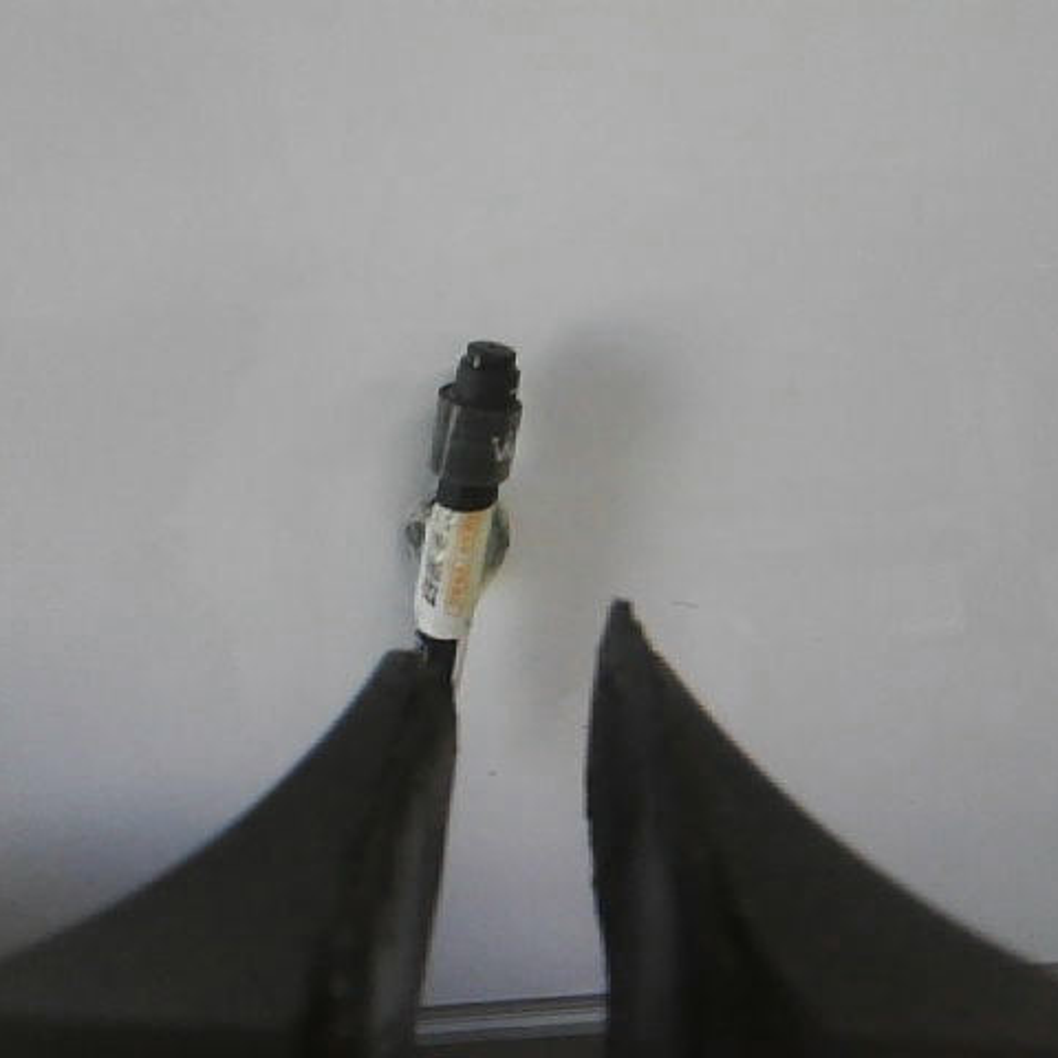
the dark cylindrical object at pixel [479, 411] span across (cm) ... 1.9
